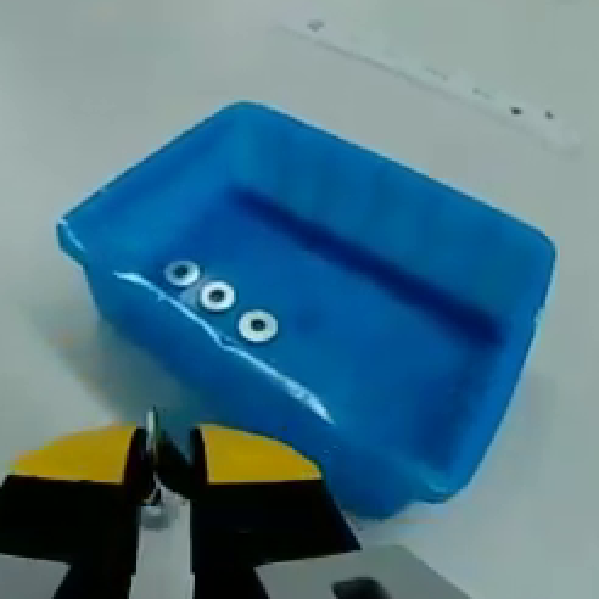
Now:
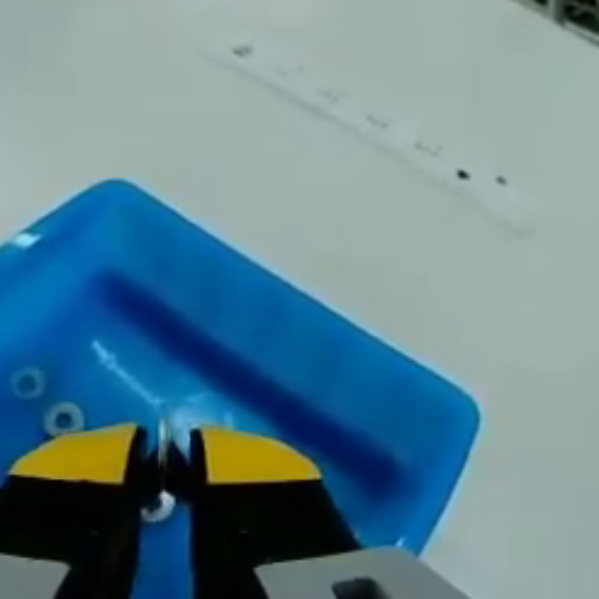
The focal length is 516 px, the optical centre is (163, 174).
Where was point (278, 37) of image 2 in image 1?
[342, 15]
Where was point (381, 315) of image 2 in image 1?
hidden
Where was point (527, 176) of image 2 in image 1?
[573, 111]
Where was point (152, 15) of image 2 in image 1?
[229, 3]
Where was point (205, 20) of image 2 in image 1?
[276, 5]
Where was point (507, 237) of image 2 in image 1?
[558, 157]
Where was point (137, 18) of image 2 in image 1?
[216, 6]
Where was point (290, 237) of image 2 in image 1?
hidden
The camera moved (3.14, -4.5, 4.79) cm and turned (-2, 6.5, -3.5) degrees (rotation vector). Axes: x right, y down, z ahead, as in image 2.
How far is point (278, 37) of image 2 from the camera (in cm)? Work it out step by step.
In image 1: (342, 15)
Lens distortion: too large to triangulate
Depth by eye ≈ 44.3 cm
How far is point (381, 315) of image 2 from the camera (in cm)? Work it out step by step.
In image 1: hidden, so can't triangulate
Depth by eye ≈ 22.4 cm
